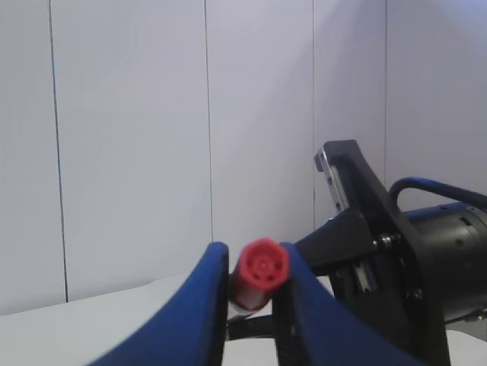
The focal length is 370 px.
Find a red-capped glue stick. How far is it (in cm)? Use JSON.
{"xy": [261, 271], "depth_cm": 9.1}
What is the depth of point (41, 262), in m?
0.90
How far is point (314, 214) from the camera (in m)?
1.33
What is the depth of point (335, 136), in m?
1.34
